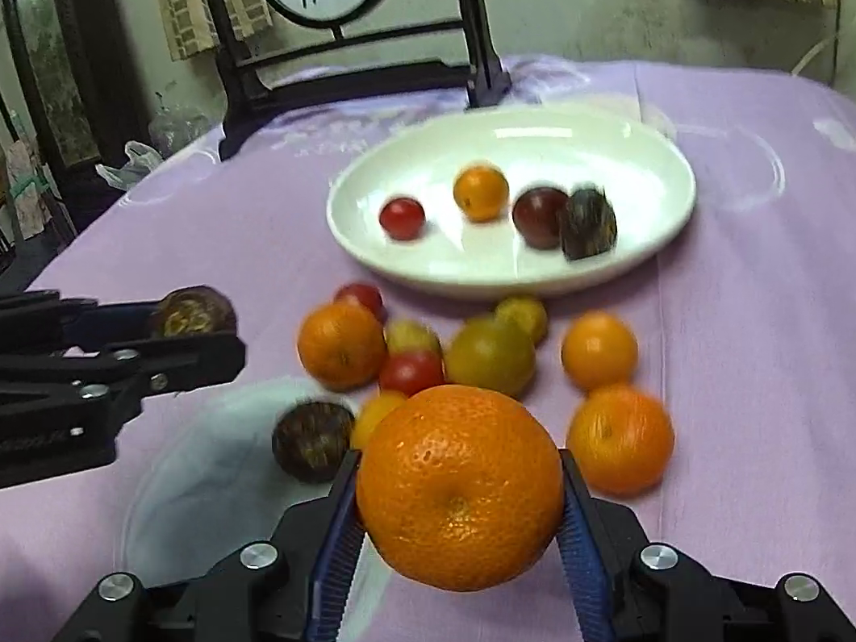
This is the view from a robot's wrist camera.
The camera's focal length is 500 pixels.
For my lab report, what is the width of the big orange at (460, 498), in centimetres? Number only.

4.4

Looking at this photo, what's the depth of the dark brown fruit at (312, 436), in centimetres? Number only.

21.2

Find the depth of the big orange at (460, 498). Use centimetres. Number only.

9.3

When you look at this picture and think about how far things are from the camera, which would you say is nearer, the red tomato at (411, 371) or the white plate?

red tomato

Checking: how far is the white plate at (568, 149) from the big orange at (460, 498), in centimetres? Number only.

36.2

